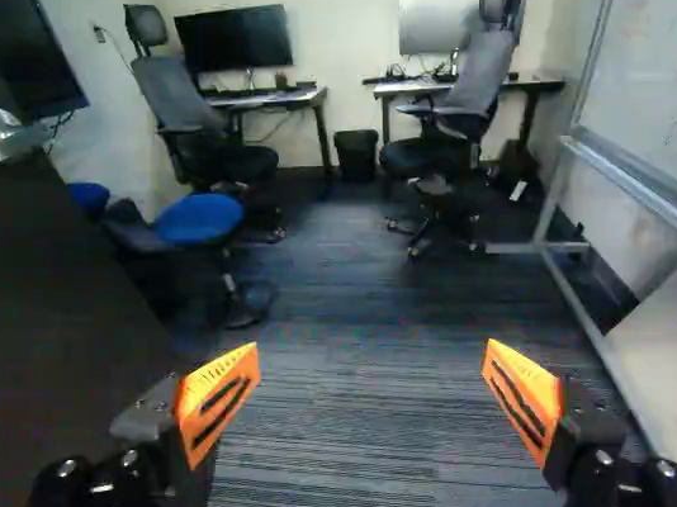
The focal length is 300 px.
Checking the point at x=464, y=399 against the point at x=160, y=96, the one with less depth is the point at x=464, y=399.
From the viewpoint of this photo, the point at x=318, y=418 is 102.9 cm away.
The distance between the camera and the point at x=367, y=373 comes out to 115.3 cm.
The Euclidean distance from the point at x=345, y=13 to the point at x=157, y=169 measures 176.2 cm.
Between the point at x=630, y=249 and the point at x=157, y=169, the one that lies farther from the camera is the point at x=157, y=169.
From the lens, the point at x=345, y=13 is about 229.8 cm away.
